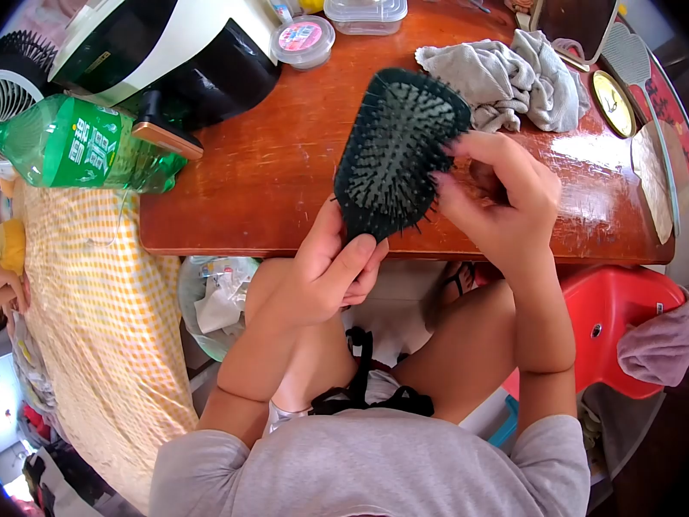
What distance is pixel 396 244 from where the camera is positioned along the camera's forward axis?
1.028 ft

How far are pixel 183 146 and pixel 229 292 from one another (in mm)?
381

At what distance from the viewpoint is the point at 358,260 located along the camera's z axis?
0.615 feet

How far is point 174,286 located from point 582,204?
0.828 metres

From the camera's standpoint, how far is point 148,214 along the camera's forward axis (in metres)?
0.360

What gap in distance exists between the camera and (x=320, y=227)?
0.620 feet

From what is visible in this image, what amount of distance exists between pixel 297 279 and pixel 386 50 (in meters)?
0.329

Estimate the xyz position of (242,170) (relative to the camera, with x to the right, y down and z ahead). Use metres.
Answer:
(-0.138, -0.120, 0.328)

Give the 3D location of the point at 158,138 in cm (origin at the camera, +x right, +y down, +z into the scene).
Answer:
(-21.4, -14.0, 22.8)

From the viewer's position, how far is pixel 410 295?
2.492 ft

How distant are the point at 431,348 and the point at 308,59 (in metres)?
0.472

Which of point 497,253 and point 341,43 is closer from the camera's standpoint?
point 497,253

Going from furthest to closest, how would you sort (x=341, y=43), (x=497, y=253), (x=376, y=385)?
(x=376, y=385) → (x=341, y=43) → (x=497, y=253)

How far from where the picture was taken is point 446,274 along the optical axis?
69.8 cm

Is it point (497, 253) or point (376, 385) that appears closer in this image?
point (497, 253)

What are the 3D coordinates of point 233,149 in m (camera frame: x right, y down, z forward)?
(-0.155, -0.153, 0.326)

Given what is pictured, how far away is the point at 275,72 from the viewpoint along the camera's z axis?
11.81 inches

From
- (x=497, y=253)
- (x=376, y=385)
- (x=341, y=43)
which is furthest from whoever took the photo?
(x=376, y=385)

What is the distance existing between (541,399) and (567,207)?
26.0 centimetres

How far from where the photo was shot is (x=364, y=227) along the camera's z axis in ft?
0.600

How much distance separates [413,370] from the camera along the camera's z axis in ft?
1.443

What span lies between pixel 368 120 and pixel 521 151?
9.0cm
